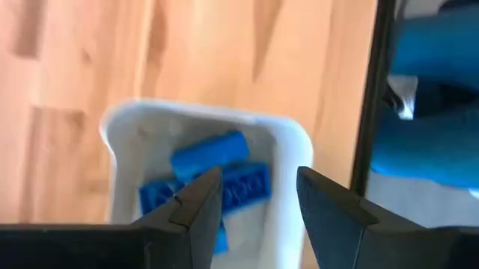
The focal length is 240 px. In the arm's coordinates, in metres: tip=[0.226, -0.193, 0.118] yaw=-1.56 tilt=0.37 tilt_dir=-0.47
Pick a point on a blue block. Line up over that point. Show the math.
Blue block: pixel (220, 150)
Going straight down, the gripper lands at: (233, 156)
Gap right in the image ≈ -0.012 m
Gap up in the image ≈ 0.005 m
Image right, in the arm's axes = (cos(yaw), sin(yaw)) = (cos(-1.56), sin(-1.56)) = (0.011, -1.000)
Image up, in the arm's axes = (-sin(yaw), cos(yaw)) = (1.000, 0.011)
Move = gap right · image right + gap up · image up = -0.012 · (0.011, -1.000) + 0.005 · (1.000, 0.011) = (0.005, 0.012) m
Target = tip + move = (0.226, -0.193) + (0.005, 0.012) = (0.231, -0.181) m
Distance to move = √(0.005² + 0.012²) = 0.013 m
Already lined up (within 0.02 m)? 0.013 < 0.02, so yes
